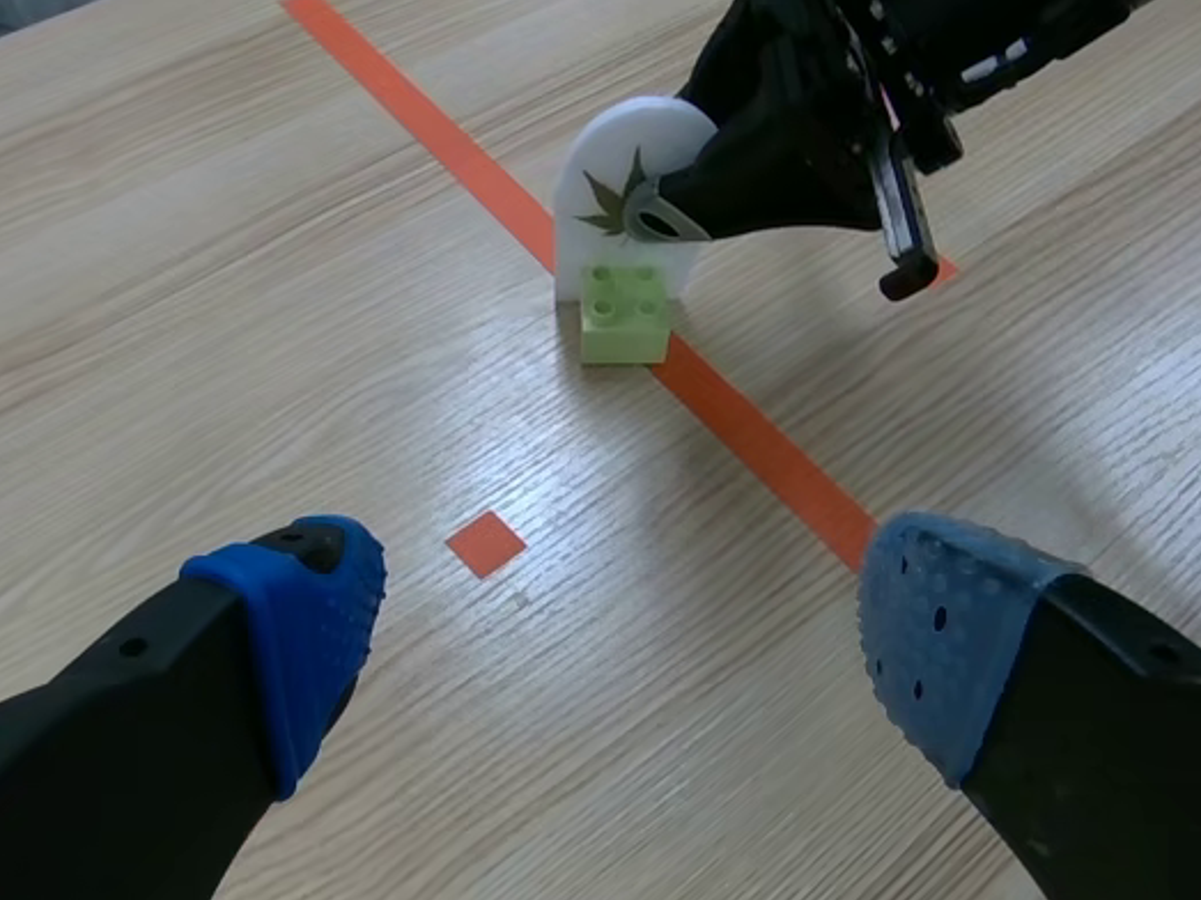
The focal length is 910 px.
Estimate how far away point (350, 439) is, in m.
0.322
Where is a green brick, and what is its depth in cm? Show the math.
Position in the image: (625, 306)
Endpoints: (625, 267), (625, 363)
Size in pixels = 363 - 267 = 96 px
True size ≈ 3.4 cm
Distance from the camera = focal length * true size / size in pixels = 910 * 3.4 / 96 = 32.2 cm
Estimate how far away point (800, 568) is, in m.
0.294
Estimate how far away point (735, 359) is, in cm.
33.3
